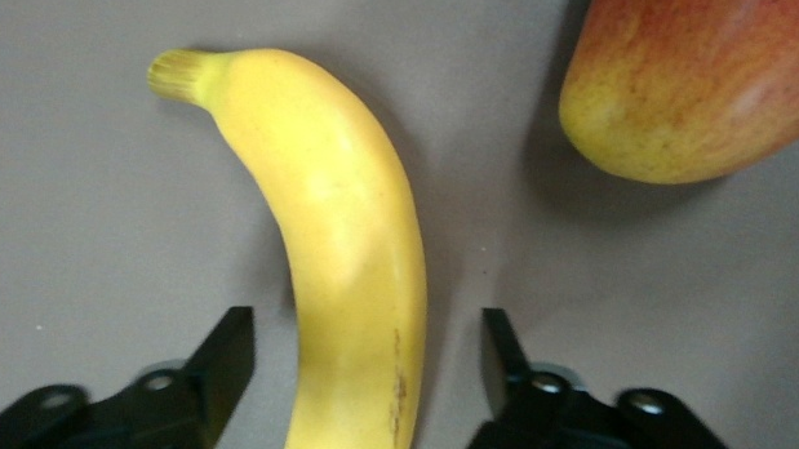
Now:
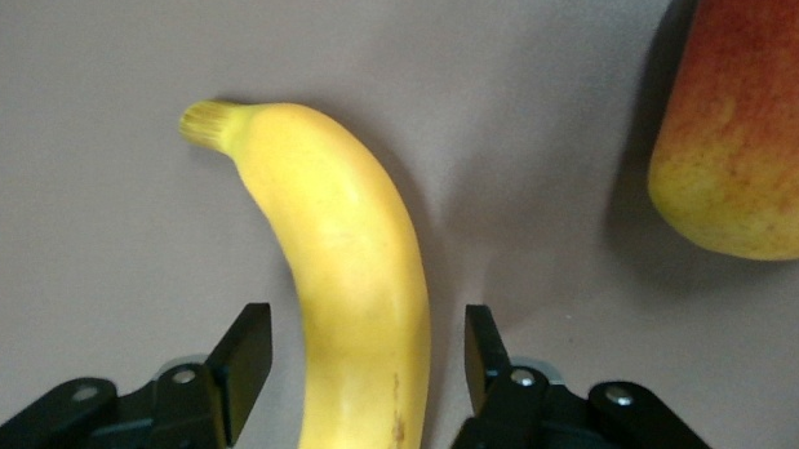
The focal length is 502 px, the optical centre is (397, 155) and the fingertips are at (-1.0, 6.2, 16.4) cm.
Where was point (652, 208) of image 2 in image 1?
[561, 131]
